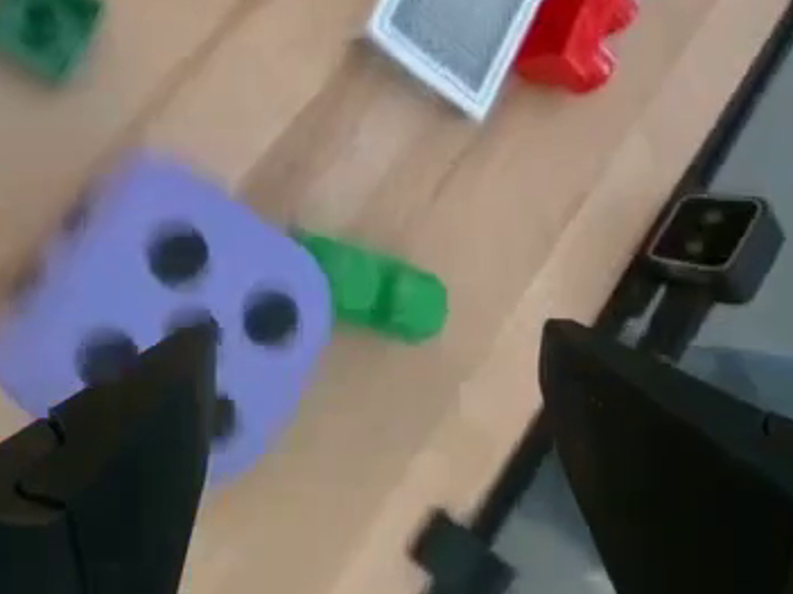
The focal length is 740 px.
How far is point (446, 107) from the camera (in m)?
0.321
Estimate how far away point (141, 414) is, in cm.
7.6
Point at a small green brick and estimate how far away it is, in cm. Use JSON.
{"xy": [37, 25], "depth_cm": 23.4}
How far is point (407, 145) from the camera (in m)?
0.313
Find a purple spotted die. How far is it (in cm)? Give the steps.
Position in the image: (168, 263)
Endpoints: (46, 253), (297, 405)
Span in the image = sqrt((297 - 46)^2 + (405 - 253)^2) = 293 px
True span: about 8.1 cm
Depth = focal length * true span / span in the image = 740 * 8.1 / 293 = 20.5 cm
